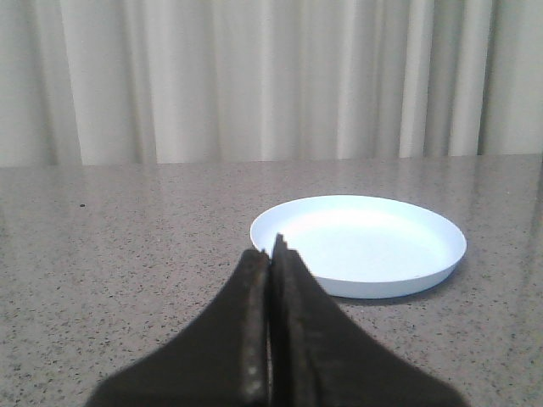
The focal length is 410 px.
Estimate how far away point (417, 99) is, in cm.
70.0
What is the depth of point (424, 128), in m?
0.723
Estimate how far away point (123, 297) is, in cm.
32.0
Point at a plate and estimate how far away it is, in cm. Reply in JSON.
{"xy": [366, 246], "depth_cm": 39.3}
